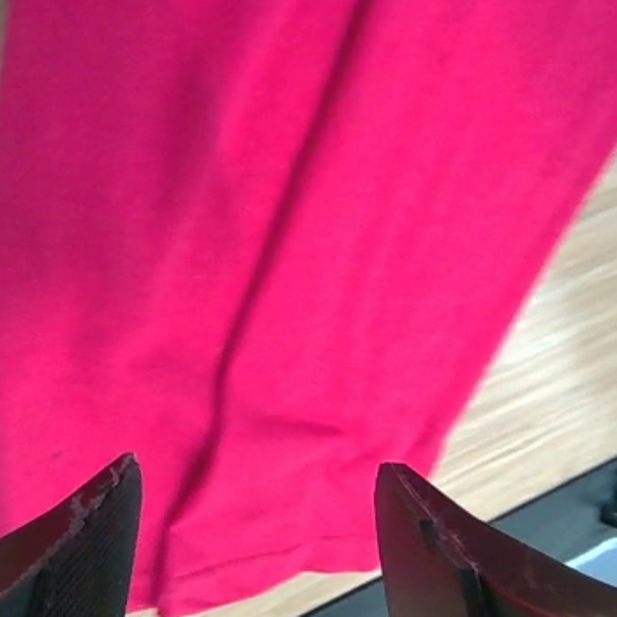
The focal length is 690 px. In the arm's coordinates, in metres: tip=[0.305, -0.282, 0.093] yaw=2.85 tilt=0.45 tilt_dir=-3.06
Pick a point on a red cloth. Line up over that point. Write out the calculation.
Red cloth: at (289, 180)
Spot straight below the gripper: (155, 286)
Gap right in the picture ≈ 0.043 m
Gap up in the picture ≈ 0.024 m
Picture right, in the arm's axes = (cos(yaw), sin(yaw)) = (cos(2.85), sin(2.85)) = (-0.958, 0.287)
Picture up, in the arm's axes = (-sin(yaw), cos(yaw)) = (-0.287, -0.958)
Move = gap right × picture right + gap up × picture up = 0.043 × (-0.958, 0.287) + 0.024 × (-0.287, -0.958) = (-0.048, -0.011) m
Goal = tip + move = (0.305, -0.282) + (-0.048, -0.011) = (0.257, -0.293) m
Length of the move = √((-0.048)² + (-0.011)²) = 0.049 m
Lined up already (within 0.02 m)? 0.049 ≥ 0.02, so no
